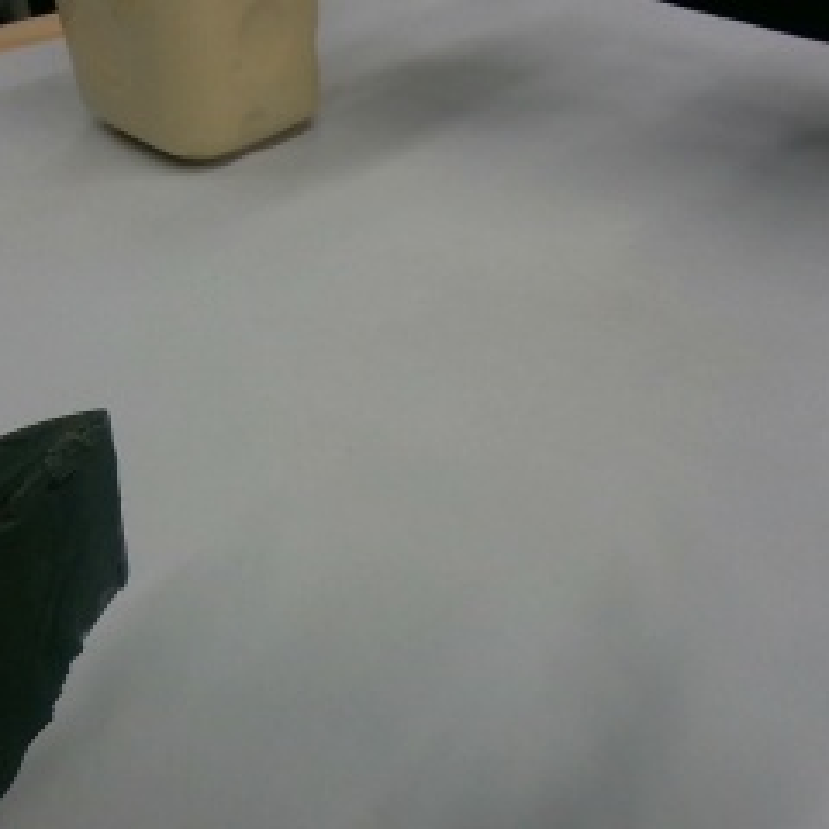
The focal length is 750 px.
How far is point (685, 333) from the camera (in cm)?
25.1
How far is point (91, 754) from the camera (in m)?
0.143
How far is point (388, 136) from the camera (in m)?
0.344
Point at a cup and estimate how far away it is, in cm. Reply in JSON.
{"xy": [191, 70], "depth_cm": 27.9}
